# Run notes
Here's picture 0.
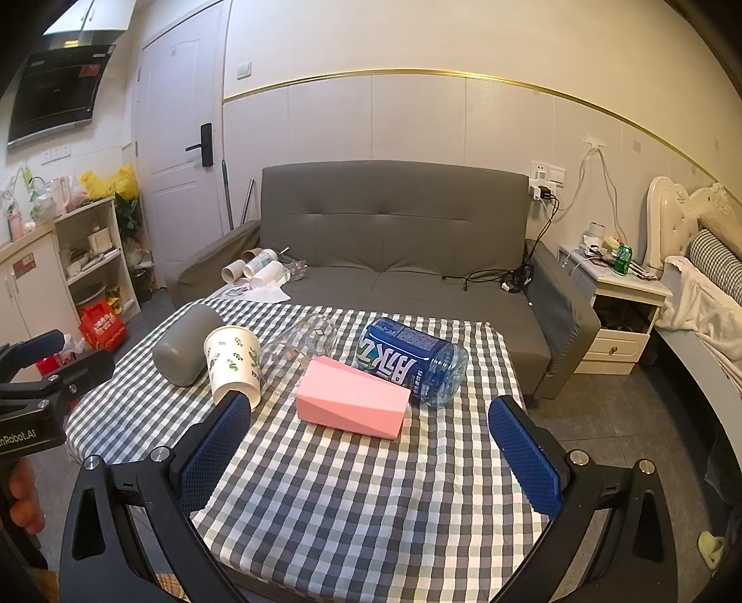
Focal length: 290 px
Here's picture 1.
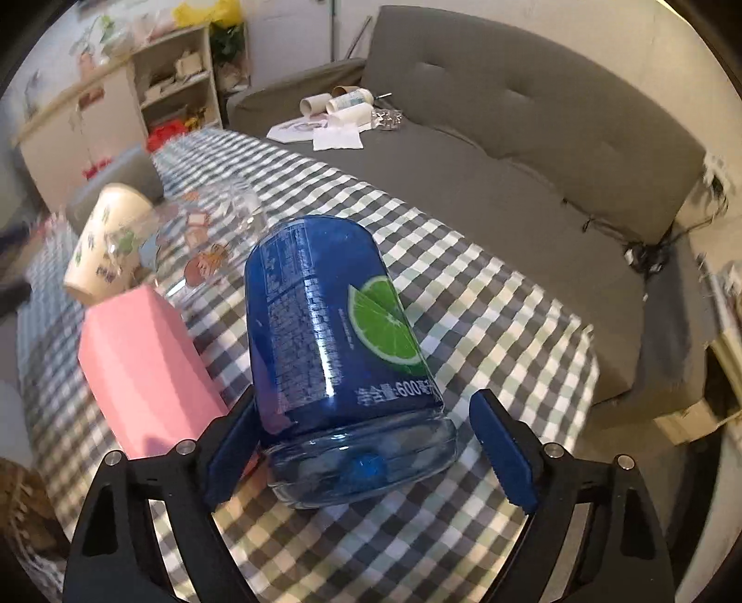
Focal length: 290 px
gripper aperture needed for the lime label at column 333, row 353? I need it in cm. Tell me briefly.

Edge to edge, the lime label at column 333, row 353 spans 5.5 centimeters.

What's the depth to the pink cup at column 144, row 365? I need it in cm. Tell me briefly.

In camera coordinates, the pink cup at column 144, row 365 has a depth of 8.4 centimeters.

